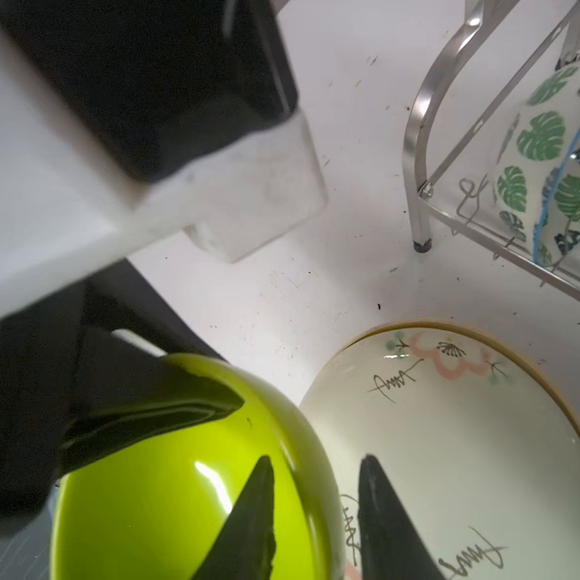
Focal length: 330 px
does the lime green bowl @ <146, 504> fall within 8 inches of gripper tips -> Yes.
